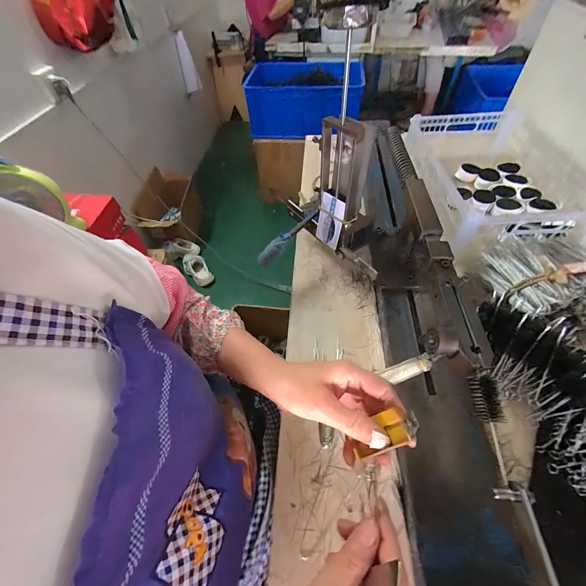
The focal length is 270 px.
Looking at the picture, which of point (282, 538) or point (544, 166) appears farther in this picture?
point (544, 166)

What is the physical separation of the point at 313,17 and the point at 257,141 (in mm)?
579

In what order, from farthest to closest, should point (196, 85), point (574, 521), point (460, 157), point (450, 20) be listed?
1. point (196, 85)
2. point (450, 20)
3. point (460, 157)
4. point (574, 521)

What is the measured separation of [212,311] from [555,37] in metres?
0.875

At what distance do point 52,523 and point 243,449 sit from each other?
0.564 ft

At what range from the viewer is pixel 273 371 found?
0.273 meters

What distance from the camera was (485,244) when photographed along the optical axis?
50.8cm

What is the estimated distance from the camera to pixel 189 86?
1.888 metres

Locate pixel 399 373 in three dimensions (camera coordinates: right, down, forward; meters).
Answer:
(0.116, 0.088, 0.292)

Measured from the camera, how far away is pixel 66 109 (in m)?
1.107

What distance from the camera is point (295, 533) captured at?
0.323 meters

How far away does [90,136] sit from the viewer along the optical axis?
121.8 centimetres

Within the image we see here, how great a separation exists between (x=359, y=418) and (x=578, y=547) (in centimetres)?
32.2

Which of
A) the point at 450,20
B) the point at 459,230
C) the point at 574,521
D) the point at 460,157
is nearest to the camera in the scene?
the point at 574,521

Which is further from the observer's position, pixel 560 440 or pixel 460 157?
pixel 460 157

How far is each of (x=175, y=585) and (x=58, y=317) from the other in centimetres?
18.6

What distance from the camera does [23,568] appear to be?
0.385 feet

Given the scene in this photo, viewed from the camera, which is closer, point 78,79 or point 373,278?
point 373,278

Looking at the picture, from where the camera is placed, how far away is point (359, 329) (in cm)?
47.3

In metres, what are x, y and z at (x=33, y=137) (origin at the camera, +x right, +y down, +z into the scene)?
(-1.191, -0.715, 1.231)

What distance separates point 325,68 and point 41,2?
1.206 m

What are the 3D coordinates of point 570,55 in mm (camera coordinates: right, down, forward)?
(559, -479, 545)

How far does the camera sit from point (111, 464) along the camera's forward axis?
0.505 feet
